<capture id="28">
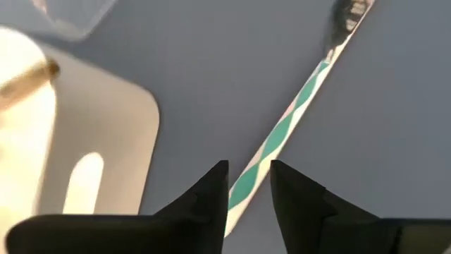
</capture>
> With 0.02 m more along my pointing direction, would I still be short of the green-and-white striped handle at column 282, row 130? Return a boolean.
True
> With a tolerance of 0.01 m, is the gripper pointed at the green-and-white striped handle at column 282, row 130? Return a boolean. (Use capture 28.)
False
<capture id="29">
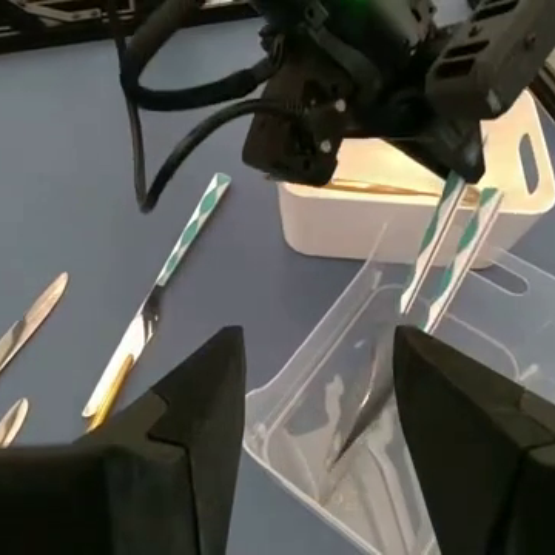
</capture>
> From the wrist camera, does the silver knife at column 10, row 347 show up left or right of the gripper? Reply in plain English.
Left!
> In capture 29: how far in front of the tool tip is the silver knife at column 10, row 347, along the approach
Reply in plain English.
I'd say 0.229 m.
